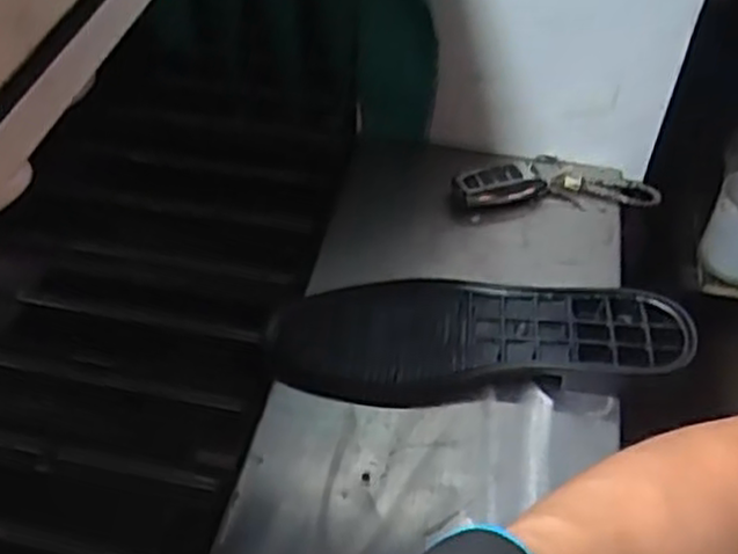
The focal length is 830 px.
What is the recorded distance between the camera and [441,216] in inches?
27.75

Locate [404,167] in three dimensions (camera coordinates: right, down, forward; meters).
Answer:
(0.032, -0.098, 0.746)

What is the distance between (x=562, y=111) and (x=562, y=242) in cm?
11.8

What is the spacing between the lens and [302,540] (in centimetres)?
49.9

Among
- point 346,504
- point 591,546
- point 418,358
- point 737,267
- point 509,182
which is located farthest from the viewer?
point 737,267

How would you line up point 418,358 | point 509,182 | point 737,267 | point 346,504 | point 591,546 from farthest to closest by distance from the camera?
point 737,267
point 509,182
point 418,358
point 346,504
point 591,546

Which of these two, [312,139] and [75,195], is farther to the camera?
[312,139]

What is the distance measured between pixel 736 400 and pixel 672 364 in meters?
1.006

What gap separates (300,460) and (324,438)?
0.023m

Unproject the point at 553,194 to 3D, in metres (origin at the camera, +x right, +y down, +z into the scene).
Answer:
(0.156, -0.070, 0.715)

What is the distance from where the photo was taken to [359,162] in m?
0.767

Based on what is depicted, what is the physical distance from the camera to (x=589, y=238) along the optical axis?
0.687 meters

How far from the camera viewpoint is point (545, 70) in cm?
69.1

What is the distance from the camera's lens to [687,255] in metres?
1.063

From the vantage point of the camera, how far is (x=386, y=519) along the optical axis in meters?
0.512

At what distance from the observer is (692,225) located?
1.044 metres

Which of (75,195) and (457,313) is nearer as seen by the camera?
(457,313)

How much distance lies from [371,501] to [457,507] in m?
0.053

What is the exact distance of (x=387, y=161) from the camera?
0.756m

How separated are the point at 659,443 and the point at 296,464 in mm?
225

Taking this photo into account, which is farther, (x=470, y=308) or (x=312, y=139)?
(x=312, y=139)

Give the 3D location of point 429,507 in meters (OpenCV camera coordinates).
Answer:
(0.037, 0.142, 0.519)
